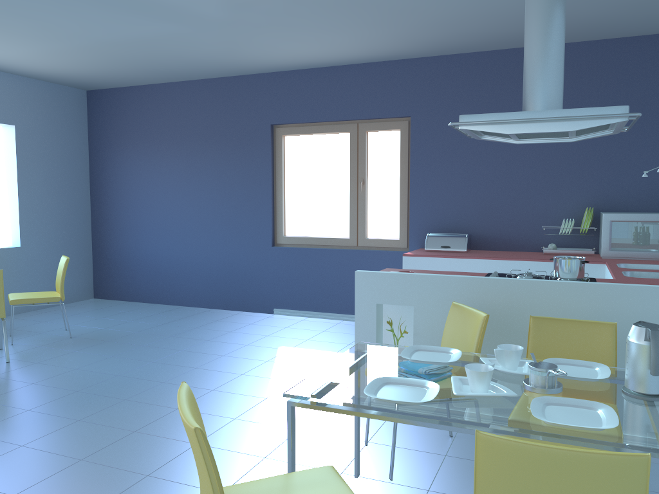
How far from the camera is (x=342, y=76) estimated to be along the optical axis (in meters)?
5.52

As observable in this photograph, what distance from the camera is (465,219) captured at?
5.16 meters

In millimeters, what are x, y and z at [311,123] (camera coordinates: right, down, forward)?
(-185, -1249, 5754)

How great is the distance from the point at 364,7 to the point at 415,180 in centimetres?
186

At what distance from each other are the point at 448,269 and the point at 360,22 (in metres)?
2.03

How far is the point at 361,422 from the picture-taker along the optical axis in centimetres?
310

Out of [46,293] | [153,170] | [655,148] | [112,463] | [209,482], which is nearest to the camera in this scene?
[209,482]

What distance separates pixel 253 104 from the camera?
5.92 meters

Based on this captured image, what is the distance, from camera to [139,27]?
429 cm

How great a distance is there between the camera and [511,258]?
4.46 meters

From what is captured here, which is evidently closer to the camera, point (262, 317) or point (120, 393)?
point (120, 393)

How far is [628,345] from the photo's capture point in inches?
71.0

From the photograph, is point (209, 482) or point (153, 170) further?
point (153, 170)

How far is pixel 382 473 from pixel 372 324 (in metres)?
0.92

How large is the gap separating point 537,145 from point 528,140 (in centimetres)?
162

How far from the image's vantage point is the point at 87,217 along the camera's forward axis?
22.5ft

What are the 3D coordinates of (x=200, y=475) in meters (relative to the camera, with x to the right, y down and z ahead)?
(-0.31, 0.55, 1.37)

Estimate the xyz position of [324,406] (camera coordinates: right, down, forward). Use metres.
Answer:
(-0.02, 0.51, 1.81)

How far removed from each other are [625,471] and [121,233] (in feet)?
21.0

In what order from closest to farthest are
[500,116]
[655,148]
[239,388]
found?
[500,116], [239,388], [655,148]

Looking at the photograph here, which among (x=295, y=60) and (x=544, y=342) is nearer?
(x=544, y=342)

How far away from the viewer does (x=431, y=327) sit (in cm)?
311

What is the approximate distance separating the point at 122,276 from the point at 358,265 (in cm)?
299
